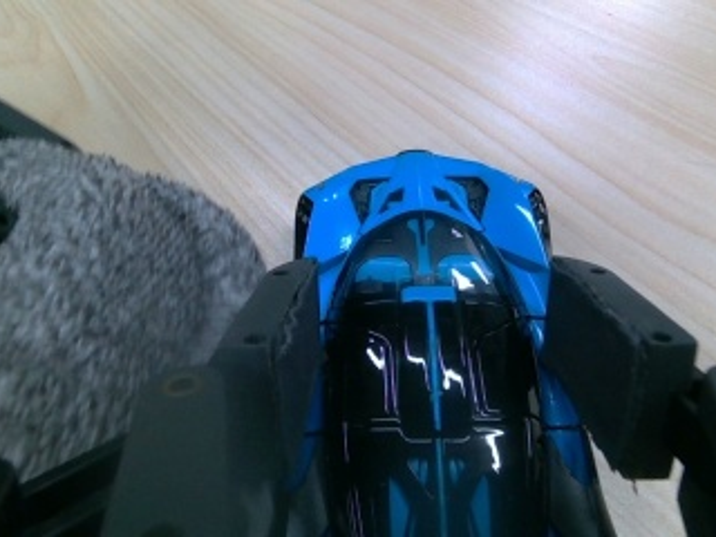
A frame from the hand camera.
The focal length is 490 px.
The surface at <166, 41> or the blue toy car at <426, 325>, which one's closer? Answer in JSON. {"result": "blue toy car at <426, 325>"}
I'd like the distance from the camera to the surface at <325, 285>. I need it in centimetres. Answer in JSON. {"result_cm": 10.3}
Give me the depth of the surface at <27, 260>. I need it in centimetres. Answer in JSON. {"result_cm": 9.6}
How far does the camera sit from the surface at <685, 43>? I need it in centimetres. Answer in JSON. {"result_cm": 18.9}
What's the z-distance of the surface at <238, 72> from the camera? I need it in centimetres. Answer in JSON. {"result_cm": 20.8}
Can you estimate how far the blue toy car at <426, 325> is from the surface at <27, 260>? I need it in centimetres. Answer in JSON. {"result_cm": 7.6}
